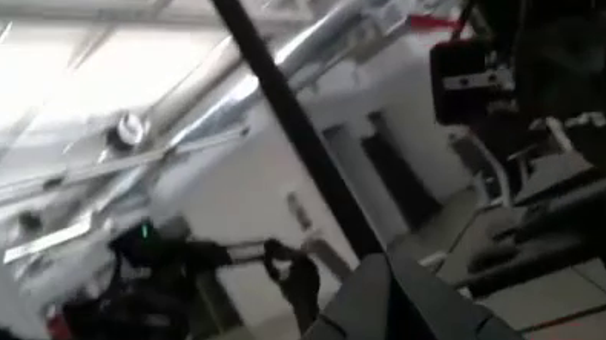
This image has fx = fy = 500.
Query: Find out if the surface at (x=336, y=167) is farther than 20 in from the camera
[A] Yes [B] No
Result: A
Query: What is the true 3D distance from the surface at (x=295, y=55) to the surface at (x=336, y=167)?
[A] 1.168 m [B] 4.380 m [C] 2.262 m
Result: B
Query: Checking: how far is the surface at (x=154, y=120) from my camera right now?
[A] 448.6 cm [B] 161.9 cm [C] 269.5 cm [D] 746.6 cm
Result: A
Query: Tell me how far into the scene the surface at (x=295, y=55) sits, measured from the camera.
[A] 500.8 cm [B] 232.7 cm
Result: A
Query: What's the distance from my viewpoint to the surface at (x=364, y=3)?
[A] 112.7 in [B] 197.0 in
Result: B
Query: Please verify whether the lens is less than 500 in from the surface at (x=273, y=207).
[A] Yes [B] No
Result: A
